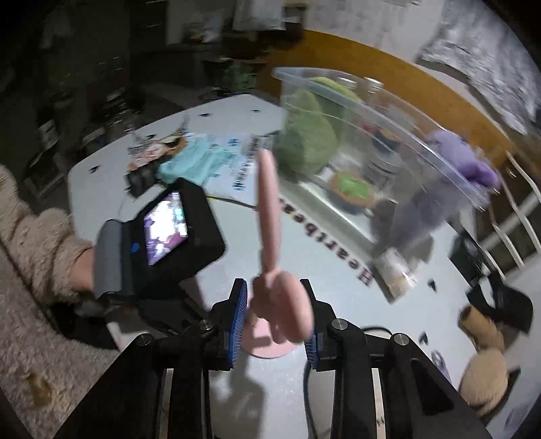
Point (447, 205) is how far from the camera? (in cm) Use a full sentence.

From the lens, point (447, 205) is about 20.1 cm away.

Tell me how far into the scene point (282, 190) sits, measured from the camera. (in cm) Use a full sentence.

From the lens, point (282, 190) is about 39.2 cm away.

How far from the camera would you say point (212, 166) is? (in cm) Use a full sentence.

The depth at point (212, 166) is 35.5 cm.

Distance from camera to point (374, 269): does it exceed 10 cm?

Yes.

